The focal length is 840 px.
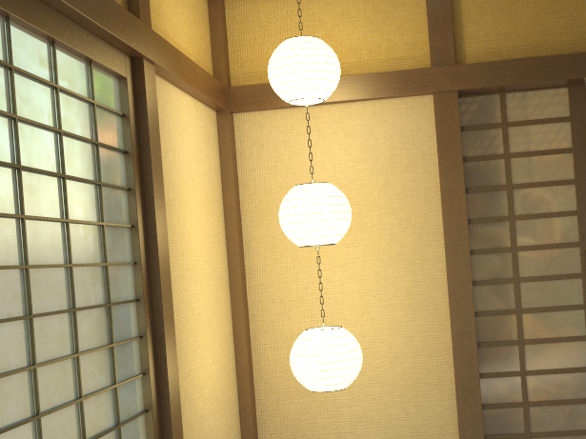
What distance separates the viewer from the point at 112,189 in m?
3.33

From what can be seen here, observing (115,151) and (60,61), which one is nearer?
(60,61)

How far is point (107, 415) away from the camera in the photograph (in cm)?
307

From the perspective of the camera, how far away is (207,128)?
15.4ft

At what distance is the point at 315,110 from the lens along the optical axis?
4.90m

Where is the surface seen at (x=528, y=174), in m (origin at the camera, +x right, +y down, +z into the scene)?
(1.36, -0.26, 4.81)

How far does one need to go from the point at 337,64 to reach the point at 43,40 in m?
1.67

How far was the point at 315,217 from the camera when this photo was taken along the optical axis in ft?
13.2

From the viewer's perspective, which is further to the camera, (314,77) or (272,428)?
(272,428)

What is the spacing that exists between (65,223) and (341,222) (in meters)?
1.54

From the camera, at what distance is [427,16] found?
476cm

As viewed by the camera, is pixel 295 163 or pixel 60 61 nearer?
pixel 60 61

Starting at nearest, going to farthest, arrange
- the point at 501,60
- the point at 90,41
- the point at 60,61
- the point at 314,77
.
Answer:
the point at 60,61 → the point at 90,41 → the point at 314,77 → the point at 501,60

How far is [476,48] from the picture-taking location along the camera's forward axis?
4.76 m

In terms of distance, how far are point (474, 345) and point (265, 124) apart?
1.74 metres

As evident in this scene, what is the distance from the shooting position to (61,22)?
9.67ft

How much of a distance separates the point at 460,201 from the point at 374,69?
2.97 feet

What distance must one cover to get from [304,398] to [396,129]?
64.3 inches

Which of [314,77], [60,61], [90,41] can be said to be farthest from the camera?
[314,77]

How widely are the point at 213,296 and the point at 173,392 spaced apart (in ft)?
3.23

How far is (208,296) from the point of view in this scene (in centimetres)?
441

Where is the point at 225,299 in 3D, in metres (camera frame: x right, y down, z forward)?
(-0.38, 0.45, 4.74)

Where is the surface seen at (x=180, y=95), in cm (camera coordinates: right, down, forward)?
(-55, -61, 425)
